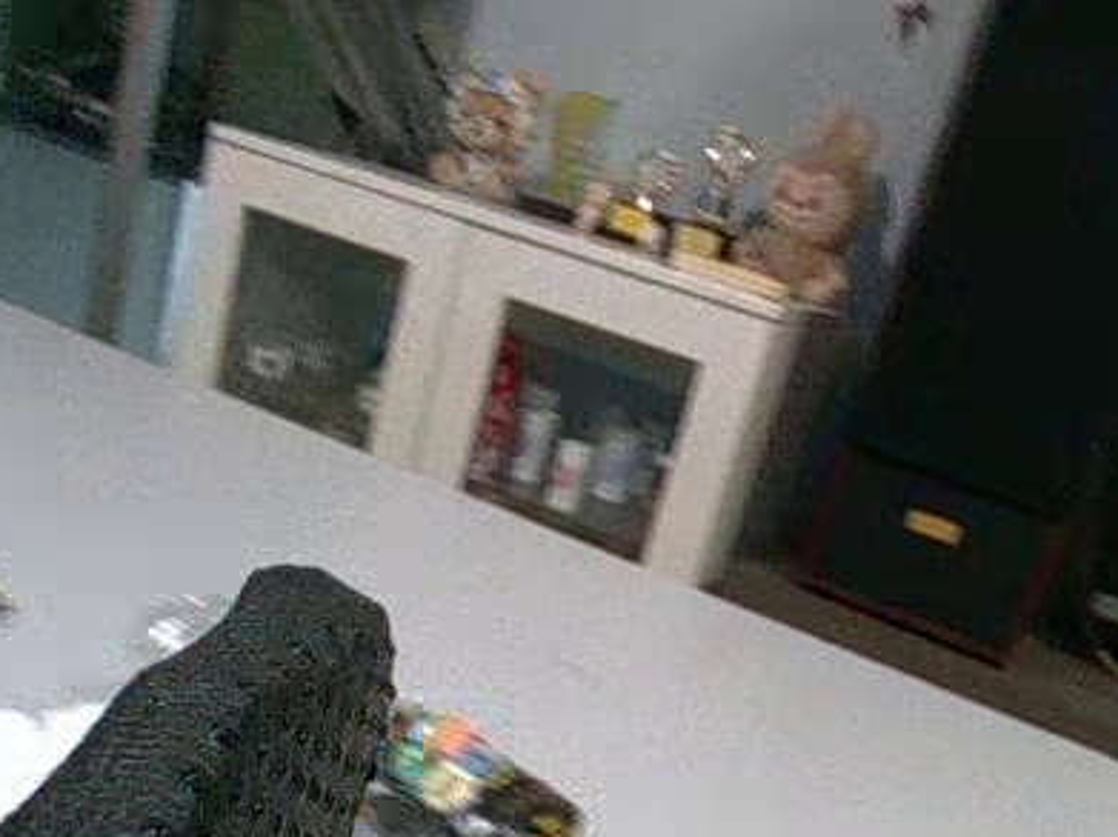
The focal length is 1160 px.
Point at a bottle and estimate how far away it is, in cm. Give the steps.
Pixel: (541, 404)
Opposite edges: (527, 487), (544, 389)
Size in pixels = √((544 − 527)² + (487 − 389)²) = 99 px
Physical size ≈ 11.4 cm
Depth = focal length × physical size ÷ size in pixels = 1160 × 11.4 ÷ 99 = 133.6 cm
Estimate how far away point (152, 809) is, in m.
0.061
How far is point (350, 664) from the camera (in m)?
0.080
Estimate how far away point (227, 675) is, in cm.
7.1
